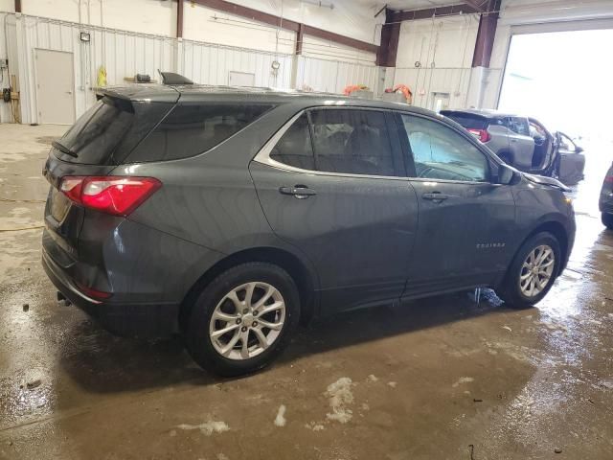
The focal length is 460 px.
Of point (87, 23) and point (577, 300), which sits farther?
point (87, 23)

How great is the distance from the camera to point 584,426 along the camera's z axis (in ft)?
8.36

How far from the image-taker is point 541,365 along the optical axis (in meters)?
3.15

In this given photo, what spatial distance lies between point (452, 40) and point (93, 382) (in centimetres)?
1802

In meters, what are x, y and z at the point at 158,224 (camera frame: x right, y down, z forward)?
(-0.70, -0.03, 2.21)

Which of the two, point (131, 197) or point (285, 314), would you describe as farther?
point (285, 314)

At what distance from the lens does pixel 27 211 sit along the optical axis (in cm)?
549

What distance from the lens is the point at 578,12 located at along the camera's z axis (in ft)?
44.4

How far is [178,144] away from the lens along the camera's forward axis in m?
2.31

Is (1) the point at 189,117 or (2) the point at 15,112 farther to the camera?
(2) the point at 15,112

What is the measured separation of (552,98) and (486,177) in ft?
52.0

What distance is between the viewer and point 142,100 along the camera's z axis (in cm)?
232

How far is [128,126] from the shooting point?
2287mm

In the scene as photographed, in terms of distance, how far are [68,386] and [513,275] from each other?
3.33 meters

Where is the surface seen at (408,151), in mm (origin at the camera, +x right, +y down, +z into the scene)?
(678, -519, 3088)

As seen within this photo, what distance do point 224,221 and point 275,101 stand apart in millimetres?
772

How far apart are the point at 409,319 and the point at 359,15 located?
17814 millimetres

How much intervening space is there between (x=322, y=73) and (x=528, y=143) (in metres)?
10.0

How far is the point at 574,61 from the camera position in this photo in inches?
599

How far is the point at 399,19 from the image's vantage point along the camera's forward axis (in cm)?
1933

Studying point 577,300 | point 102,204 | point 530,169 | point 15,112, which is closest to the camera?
point 102,204

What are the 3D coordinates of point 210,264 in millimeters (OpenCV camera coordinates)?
(-486, 177, 2348)

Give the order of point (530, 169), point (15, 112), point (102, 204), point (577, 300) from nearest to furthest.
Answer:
1. point (102, 204)
2. point (577, 300)
3. point (530, 169)
4. point (15, 112)
